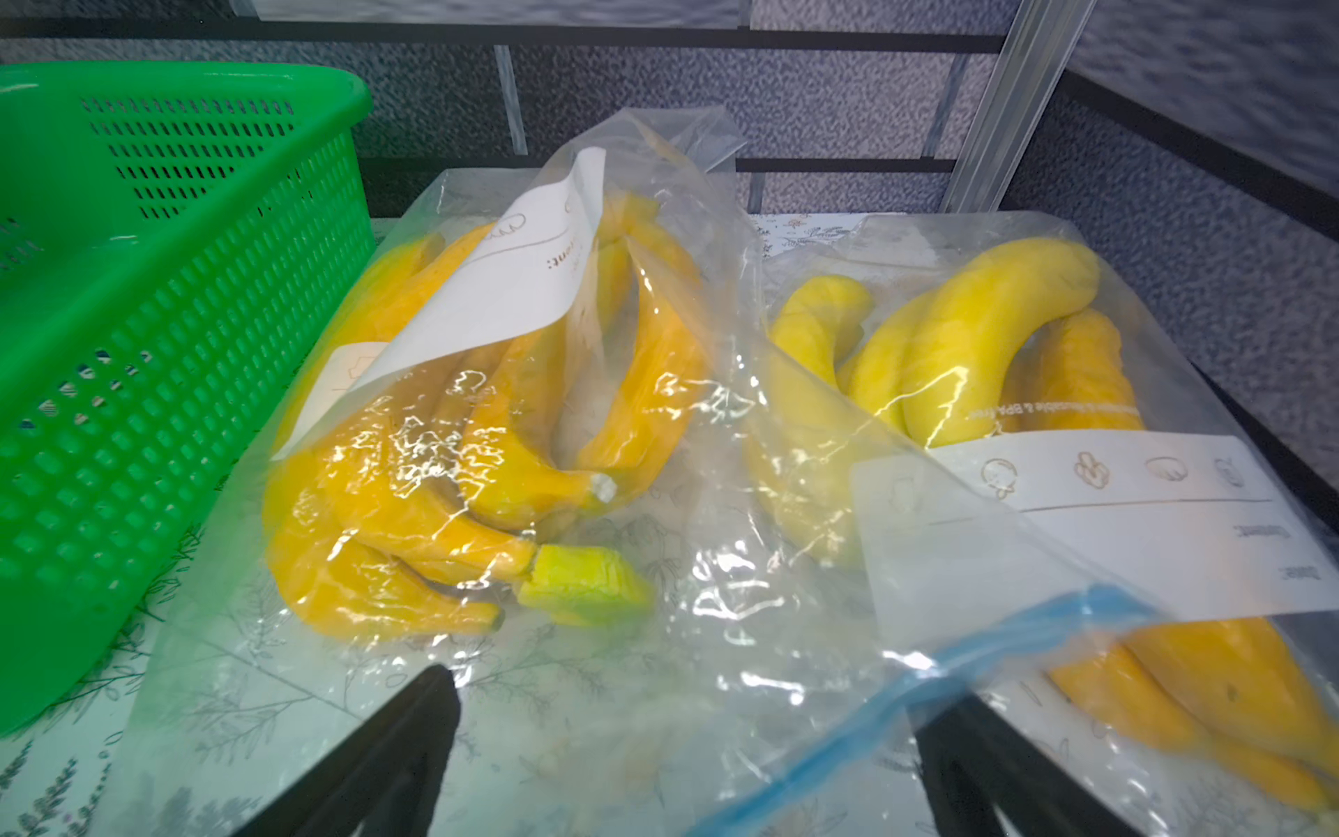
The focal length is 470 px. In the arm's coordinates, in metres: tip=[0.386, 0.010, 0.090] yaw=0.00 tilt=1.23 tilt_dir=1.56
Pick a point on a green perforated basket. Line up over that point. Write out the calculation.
Green perforated basket: pixel (144, 254)
Where the gripper would land: (674, 771)
Gap right in the picture ≈ -0.177 m
Gap up in the picture ≈ 0.114 m
Picture right, in the arm's axes = (cos(yaw), sin(yaw)) = (cos(0.00), sin(0.00)) = (1.000, 0.000)
Picture up, in the arm's axes = (-sin(yaw), cos(yaw)) = (0.000, 1.000)
Move = gap right × picture right + gap up × picture up = -0.177 × (1.000, 0.000) + 0.114 × (0.000, 1.000) = (-0.177, 0.114) m
Target = tip + move = (0.386, 0.010) + (-0.177, 0.114) = (0.209, 0.124) m
Distance to move = √((-0.177)² + 0.114²) = 0.211 m
Lined up already (within 0.02 m)? 0.211 ≥ 0.02, so no
